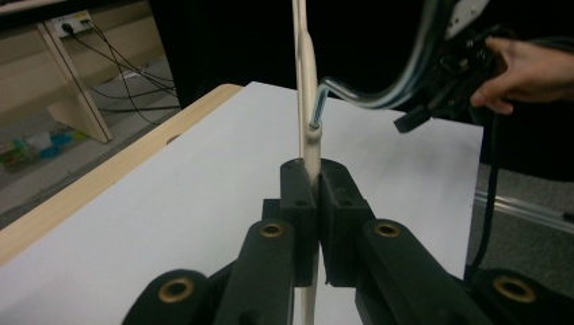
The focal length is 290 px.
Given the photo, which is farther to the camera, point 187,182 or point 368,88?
point 368,88

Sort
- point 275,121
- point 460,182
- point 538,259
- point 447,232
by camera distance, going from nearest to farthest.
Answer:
1. point 447,232
2. point 460,182
3. point 275,121
4. point 538,259

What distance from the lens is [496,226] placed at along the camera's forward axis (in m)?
1.122

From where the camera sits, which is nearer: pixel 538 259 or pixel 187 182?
pixel 187 182

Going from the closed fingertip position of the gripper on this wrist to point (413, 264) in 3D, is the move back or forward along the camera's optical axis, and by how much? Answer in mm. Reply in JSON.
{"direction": "back", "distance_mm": 54}

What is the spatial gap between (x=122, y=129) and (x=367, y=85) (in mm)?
1418

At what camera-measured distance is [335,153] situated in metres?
0.496

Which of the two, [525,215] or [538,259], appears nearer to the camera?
[538,259]

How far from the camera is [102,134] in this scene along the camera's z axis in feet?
5.216

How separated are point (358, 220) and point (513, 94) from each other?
1.253 feet

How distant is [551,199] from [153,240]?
1506 millimetres

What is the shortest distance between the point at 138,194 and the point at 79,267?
0.124 m

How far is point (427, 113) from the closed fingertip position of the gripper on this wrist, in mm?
303

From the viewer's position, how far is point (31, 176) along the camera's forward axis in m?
1.428

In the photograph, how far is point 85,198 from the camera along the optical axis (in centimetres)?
47.4

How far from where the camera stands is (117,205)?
1.420 ft

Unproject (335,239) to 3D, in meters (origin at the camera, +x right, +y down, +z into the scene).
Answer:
(0.013, 0.021, 0.080)

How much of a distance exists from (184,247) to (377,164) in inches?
12.19

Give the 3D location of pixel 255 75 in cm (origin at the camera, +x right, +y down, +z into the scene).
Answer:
(-14.8, -40.4, 135.4)

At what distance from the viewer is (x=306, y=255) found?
0.082 m

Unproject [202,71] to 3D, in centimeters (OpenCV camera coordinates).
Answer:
(-43.0, -46.4, 148.4)

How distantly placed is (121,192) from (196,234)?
0.160 meters

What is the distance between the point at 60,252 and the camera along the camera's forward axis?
1.232ft

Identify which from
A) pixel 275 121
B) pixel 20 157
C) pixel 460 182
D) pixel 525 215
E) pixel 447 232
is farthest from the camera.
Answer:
pixel 20 157

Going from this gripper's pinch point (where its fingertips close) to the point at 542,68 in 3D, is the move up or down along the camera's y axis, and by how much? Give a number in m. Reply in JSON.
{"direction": "up", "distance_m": 0.108}

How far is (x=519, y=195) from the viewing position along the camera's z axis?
1.223 metres

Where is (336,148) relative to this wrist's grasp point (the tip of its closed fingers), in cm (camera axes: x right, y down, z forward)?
(7.5, -3.2, 39.5)
